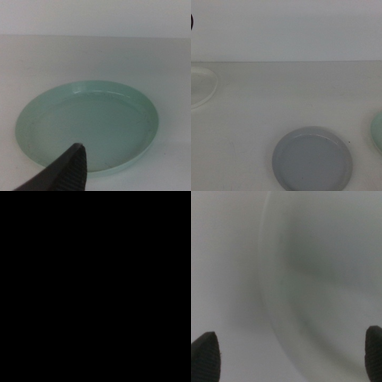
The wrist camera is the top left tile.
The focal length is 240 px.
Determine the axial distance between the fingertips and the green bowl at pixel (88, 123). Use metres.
About 0.205 metres, forward only.
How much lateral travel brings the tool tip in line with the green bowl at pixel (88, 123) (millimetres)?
Something like 66 millimetres to the left.
